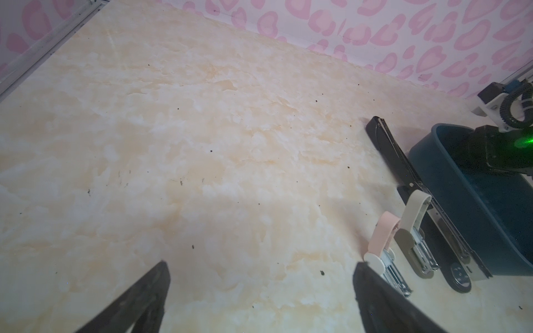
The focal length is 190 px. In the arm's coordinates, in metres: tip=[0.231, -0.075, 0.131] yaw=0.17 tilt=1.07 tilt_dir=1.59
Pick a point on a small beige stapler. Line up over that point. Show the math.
Small beige stapler: at (412, 213)
Going straight down, the gripper lands at: (226, 286)
Error right in the picture ≈ 0.238 m
Error up in the picture ≈ 0.078 m
Picture right, in the arm's axes = (cos(yaw), sin(yaw)) = (cos(0.17), sin(0.17)) = (0.986, 0.169)
Picture up, in the arm's axes = (-sin(yaw), cos(yaw)) = (-0.169, 0.986)
Move = error right · picture right + error up · picture up = 0.238 · (0.986, 0.169) + 0.078 · (-0.169, 0.986) = (0.221, 0.117) m
Goal = tip + move = (0.231, -0.075) + (0.221, 0.117) = (0.452, 0.042) m
Distance to move = √(0.221² + 0.117²) = 0.250 m
Already lined up (within 0.02 m)? 0.250 ≥ 0.02, so no
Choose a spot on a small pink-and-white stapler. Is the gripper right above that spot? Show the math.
Small pink-and-white stapler: at (381, 234)
Going straight down, the gripper lands at: (226, 286)
Error right in the picture ≈ 0.171 m
Error up in the picture ≈ 0.048 m
Picture right, in the arm's axes = (cos(yaw), sin(yaw)) = (cos(0.17), sin(0.17)) = (0.986, 0.169)
Picture up, in the arm's axes = (-sin(yaw), cos(yaw)) = (-0.169, 0.986)
Move = error right · picture right + error up · picture up = 0.171 · (0.986, 0.169) + 0.048 · (-0.169, 0.986) = (0.160, 0.076) m
Goal = tip + move = (0.231, -0.075) + (0.160, 0.076) = (0.391, 0.001) m
Distance to move = √(0.160² + 0.076²) = 0.177 m
Lined up (within 0.02 m)? 0.177 ≥ 0.02, so no
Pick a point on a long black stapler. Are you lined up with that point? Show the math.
Long black stapler: at (403, 169)
Going straight down, the gripper lands at: (226, 286)
Error right in the picture ≈ 0.290 m
Error up in the picture ≈ 0.162 m
Picture right, in the arm's axes = (cos(yaw), sin(yaw)) = (cos(0.17), sin(0.17)) = (0.986, 0.169)
Picture up, in the arm's axes = (-sin(yaw), cos(yaw)) = (-0.169, 0.986)
Move = error right · picture right + error up · picture up = 0.290 · (0.986, 0.169) + 0.162 · (-0.169, 0.986) = (0.259, 0.209) m
Goal = tip + move = (0.231, -0.075) + (0.259, 0.209) = (0.490, 0.134) m
Distance to move = √(0.259² + 0.209²) = 0.333 m
Lined up (within 0.02 m)? 0.333 ≥ 0.02, so no
